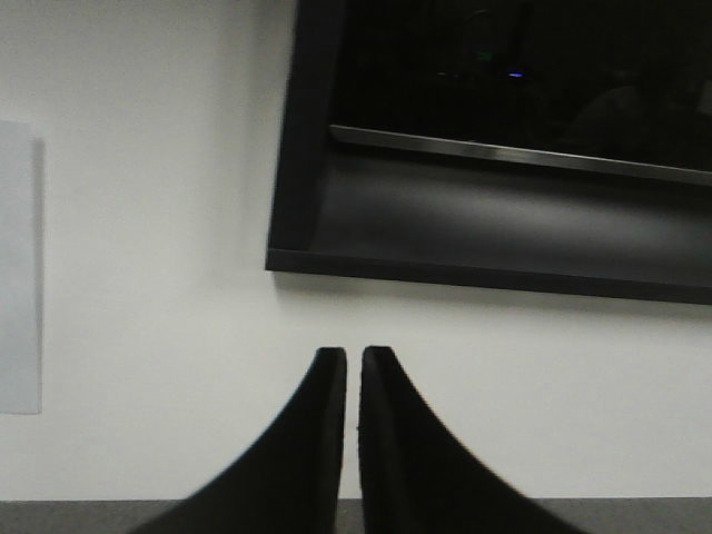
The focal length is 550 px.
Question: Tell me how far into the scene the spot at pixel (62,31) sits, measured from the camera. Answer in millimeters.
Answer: ~447 mm

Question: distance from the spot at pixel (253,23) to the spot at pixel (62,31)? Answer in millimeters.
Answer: ~151 mm

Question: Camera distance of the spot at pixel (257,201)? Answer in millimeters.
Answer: ~522 mm

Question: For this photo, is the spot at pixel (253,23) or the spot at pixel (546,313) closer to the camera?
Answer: the spot at pixel (253,23)

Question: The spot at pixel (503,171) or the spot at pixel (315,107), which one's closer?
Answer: the spot at pixel (315,107)

